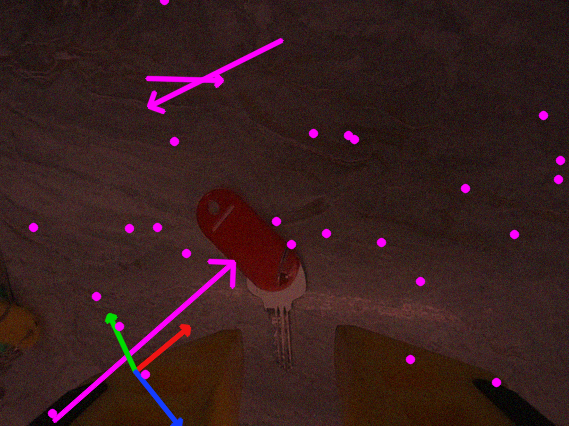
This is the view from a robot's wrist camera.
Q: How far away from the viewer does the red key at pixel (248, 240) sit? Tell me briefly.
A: 13.4 centimetres or so.
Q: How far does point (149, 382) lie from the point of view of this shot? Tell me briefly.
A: 6.8 centimetres, roughly.
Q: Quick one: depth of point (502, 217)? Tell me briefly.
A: I'd estimate 11.6 centimetres.
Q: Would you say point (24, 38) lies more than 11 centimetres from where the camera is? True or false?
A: True
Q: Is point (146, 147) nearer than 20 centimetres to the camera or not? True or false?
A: True
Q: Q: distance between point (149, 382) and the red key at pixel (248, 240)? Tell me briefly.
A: I get 7.1 centimetres.
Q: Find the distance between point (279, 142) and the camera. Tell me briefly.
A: It's roughly 12.8 centimetres from the lens.
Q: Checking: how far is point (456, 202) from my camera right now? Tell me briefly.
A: I'd say 11.8 centimetres.
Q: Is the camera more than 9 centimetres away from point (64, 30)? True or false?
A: True
